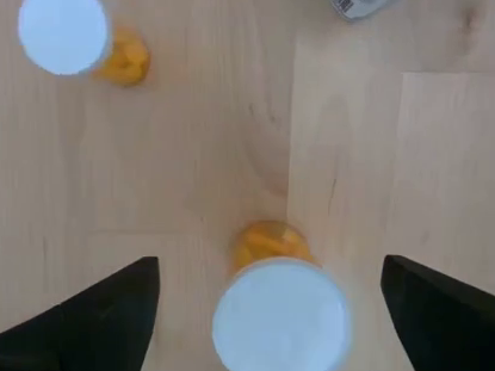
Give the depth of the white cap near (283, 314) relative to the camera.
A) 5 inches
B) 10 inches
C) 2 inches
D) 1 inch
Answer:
A) 5 inches
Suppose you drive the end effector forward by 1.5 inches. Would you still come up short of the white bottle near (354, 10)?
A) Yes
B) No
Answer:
A) Yes
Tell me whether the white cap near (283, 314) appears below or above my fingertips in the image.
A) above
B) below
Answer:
B) below
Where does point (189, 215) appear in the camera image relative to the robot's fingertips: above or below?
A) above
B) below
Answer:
A) above
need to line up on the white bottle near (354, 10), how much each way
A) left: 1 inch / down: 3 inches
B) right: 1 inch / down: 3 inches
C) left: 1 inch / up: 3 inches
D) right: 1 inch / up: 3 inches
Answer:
D) right: 1 inch / up: 3 inches
